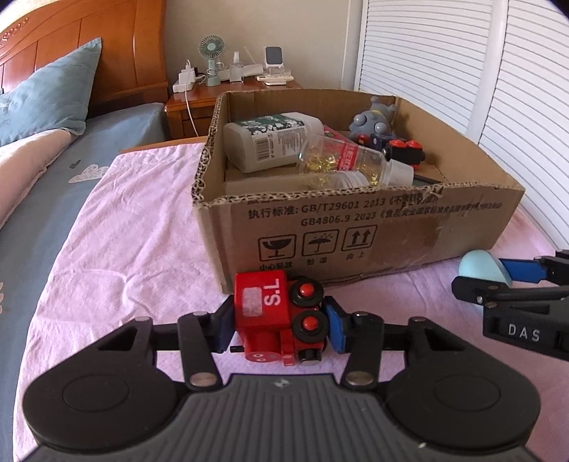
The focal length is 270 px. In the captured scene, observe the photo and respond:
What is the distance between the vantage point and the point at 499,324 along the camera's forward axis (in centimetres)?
9.8

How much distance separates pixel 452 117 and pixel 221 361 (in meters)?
0.797

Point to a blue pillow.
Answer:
(50,96)

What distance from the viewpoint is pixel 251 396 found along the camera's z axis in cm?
5.4

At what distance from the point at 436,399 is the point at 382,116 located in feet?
1.057

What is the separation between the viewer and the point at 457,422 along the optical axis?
0.123 feet

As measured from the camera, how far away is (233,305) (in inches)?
5.28

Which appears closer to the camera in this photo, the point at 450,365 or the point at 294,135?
the point at 450,365

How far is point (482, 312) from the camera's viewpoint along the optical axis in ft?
0.516

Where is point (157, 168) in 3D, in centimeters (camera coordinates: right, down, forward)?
(-15.1, -8.5, 29.1)

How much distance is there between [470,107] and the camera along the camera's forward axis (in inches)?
19.65

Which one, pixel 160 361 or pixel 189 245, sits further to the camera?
pixel 189 245

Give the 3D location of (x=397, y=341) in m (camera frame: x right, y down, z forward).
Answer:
(0.045, 0.040, 0.090)

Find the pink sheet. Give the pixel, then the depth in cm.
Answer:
[135,249], 19.9 cm

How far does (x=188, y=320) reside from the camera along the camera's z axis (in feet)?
0.310

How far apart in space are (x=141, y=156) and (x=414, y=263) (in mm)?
353

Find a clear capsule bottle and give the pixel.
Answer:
(341, 164)

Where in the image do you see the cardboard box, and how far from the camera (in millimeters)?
(356, 227), 143 millimeters

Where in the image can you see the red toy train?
[279,316]

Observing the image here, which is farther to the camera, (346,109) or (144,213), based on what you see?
(346,109)

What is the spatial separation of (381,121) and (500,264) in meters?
0.214

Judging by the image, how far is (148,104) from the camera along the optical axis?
2.609 ft

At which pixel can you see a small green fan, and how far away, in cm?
(212, 59), 80.1 cm
